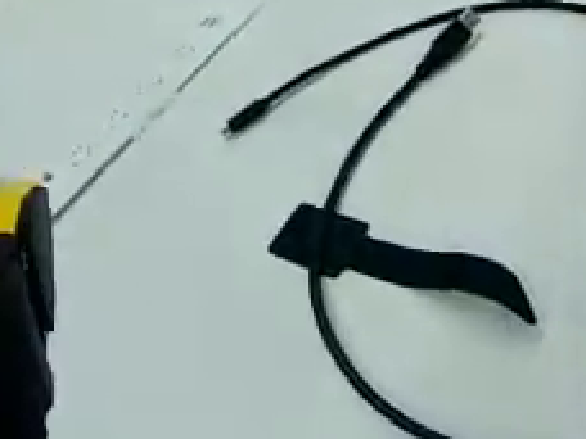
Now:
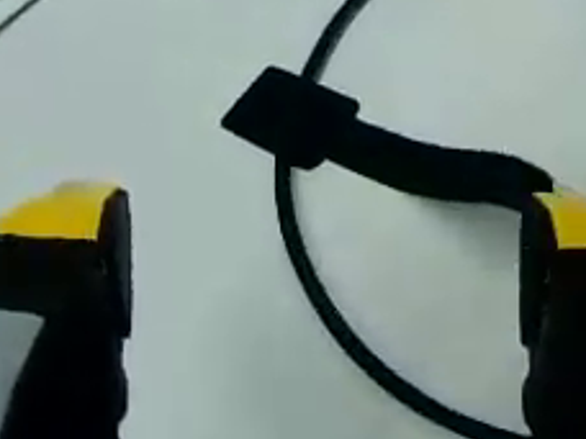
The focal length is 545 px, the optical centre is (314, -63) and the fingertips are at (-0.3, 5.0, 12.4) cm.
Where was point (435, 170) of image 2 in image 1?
[428, 270]
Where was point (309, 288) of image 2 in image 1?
[341, 365]
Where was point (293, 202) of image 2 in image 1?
[325, 305]
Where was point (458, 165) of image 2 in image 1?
[444, 265]
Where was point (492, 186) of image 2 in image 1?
[470, 279]
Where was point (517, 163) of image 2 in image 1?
[485, 262]
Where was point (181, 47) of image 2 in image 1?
[229, 195]
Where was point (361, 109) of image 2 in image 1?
[370, 228]
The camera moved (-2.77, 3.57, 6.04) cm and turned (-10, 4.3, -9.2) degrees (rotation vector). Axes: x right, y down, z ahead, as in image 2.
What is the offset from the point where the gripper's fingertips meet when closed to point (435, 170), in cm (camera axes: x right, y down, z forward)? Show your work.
In image 1: (428, 270)
Lens distortion: significant, but it mostly cancels in the depth
With the camera's turn undone = (428, 270) rotated by (10, -4.3, 9.2) degrees = (336, 158)
Shift in x = 336 - 435 = -99 px
Pixels from centre = 336 - 314 = 22 px
Depth = (focal length × move right - pixels from centre × move ahead) / shift = (545 × (-2.77) - 22 × 6.04) / (-99) = (-1509.65 - 132.88) / (-99) = -1642.53 / (-99) = 16.6 cm
Right of the camera ≈ 4.0 cm
Down from the camera ≈ 7.8 cm
From the fingertips = (right, down, depth) - fingertips = (4.0, 7.8, 16.6) - (-0.3, 5.0, 12.4) = (4.3, 2.8, 4.2) cm
Is that point where the fingertips would close? no
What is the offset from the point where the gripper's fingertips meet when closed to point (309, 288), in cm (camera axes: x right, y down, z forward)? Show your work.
In image 1: (341, 365)
Lens distortion: too large to triangulate
Depth by eye ≈ 13.7 cm
Right of the camera ≈ -0.2 cm
Down from the camera ≈ 10.4 cm
From the fingertips = (right, down, depth) - fingertips = (-0.2, 10.4, 13.7) - (-0.3, 5.0, 12.4) = (0.1, 5.4, 1.3) cm
Is that point where the fingertips would close? no
